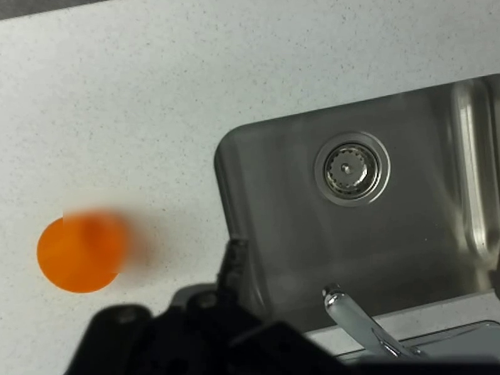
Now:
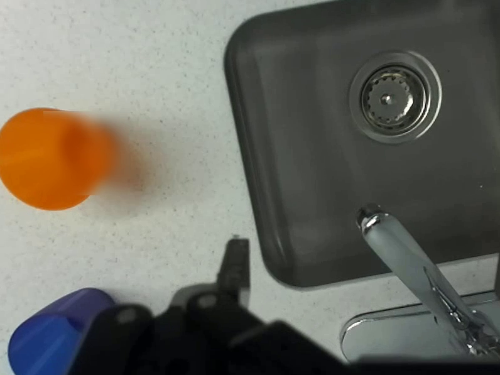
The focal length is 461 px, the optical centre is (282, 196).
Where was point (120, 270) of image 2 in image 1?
hidden
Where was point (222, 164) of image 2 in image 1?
[213, 241]
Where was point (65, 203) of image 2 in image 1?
[93, 286]
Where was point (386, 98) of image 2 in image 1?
[345, 167]
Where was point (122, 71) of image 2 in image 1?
[131, 171]
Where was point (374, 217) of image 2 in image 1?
[334, 295]
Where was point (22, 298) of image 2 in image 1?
[45, 358]
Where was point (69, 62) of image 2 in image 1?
[88, 166]
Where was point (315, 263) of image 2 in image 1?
[290, 310]
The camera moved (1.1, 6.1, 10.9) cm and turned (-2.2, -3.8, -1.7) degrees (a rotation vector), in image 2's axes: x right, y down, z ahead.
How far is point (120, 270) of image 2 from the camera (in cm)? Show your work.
In image 1: hidden, so can't triangulate
Estimated depth ≈ 45.7 cm
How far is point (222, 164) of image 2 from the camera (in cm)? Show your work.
In image 1: (213, 241)
Lens distortion: small
Corrected for the turn = (213, 241) rotated by (2.2, 3.8, 1.7) degrees = (243, 221)
Disparity in y = 221 − 164 = 57 px
Pixels from centre = 221 − 196 = 25 px
Depth = (focal length × move down − pixels from centre × move ahead) / disparity = (461 × 6.1 − 25 × 10.9) / 57 = (2812.1 − 272.5) / 57 = 2539.6 / 57 = 44.6 cm
